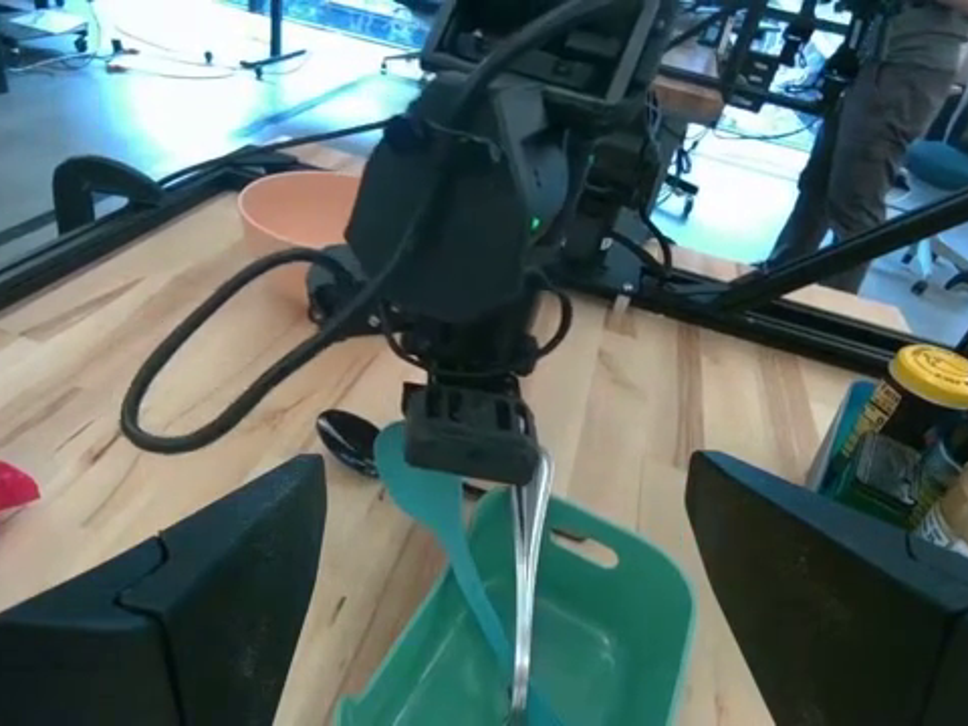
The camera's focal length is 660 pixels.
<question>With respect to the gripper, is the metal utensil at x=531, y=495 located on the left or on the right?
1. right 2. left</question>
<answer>1.</answer>
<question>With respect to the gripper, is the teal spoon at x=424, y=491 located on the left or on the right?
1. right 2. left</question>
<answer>2.</answer>
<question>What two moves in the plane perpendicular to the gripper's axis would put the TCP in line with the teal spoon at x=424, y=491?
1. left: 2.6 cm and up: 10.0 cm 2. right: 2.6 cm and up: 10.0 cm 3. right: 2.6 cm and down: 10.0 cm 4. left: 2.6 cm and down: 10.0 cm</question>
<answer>4.</answer>
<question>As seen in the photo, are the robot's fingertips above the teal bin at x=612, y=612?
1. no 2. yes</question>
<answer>2.</answer>
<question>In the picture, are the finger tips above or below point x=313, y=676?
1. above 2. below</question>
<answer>1.</answer>
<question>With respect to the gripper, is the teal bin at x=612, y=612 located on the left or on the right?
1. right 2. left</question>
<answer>1.</answer>
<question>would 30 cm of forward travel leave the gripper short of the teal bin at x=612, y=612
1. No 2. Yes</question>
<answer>1.</answer>
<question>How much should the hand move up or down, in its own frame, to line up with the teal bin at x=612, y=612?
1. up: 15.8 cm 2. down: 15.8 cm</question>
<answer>2.</answer>
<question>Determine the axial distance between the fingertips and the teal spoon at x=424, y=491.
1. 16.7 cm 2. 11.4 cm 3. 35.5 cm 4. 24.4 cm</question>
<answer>1.</answer>
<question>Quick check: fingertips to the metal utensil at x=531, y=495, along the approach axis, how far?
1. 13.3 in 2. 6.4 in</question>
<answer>2.</answer>
